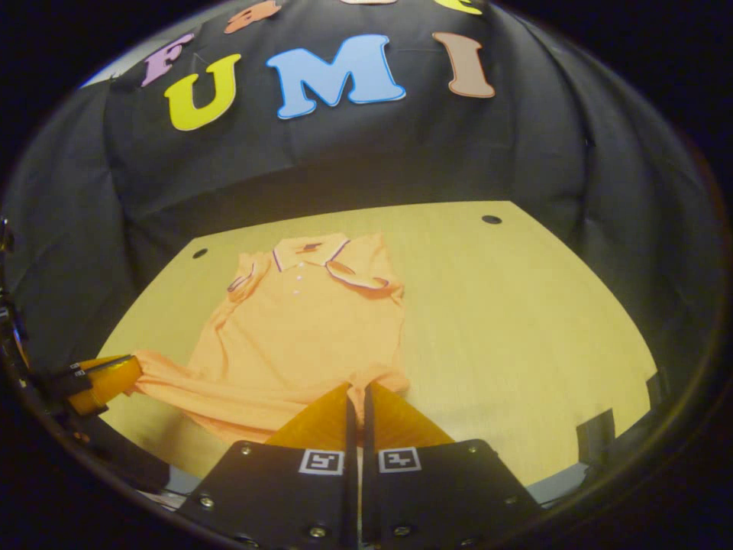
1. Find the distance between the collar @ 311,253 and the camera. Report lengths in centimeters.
49.9
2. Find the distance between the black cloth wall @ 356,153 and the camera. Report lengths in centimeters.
59.1
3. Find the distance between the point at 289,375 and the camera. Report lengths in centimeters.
26.9
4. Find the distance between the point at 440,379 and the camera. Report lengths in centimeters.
25.0
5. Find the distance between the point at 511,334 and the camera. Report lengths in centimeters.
28.2
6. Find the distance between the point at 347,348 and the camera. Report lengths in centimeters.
29.9
